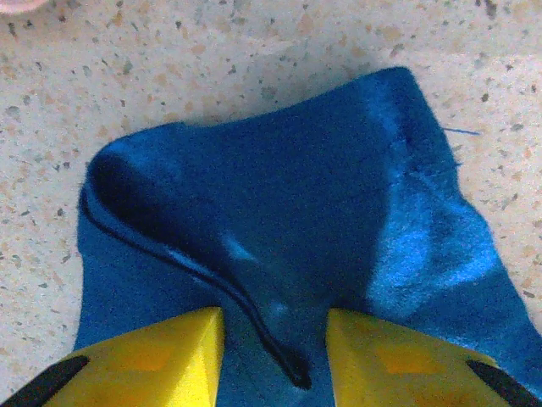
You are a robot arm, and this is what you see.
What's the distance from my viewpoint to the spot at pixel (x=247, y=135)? Around 75 mm.
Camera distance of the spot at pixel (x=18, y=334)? 104 mm or so.
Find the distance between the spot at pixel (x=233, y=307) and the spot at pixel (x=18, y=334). It's about 72 mm.
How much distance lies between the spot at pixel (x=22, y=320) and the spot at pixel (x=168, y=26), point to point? Straight line: 98 mm.
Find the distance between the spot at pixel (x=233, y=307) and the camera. Close to 91 mm.
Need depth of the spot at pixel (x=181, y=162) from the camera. Looks like 79 mm.
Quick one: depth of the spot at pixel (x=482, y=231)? It's roughly 78 mm from the lens.
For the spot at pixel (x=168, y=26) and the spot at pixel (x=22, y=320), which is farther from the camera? The farther one is the spot at pixel (x=22, y=320).
